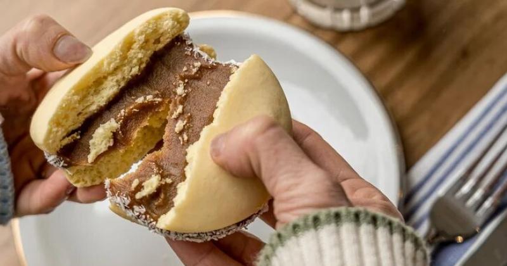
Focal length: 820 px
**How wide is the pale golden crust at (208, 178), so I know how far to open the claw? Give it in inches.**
1.4in

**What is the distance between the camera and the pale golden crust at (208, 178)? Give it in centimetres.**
31.2cm

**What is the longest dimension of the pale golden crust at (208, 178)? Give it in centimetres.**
7.0cm

